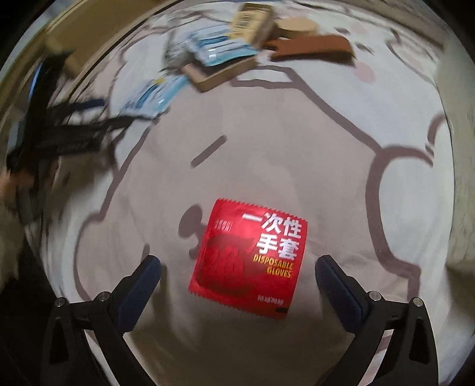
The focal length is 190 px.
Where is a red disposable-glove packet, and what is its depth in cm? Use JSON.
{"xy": [251, 251], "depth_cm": 9.8}
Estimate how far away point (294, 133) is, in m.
0.12
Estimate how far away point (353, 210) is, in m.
0.10
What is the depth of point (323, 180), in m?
0.11
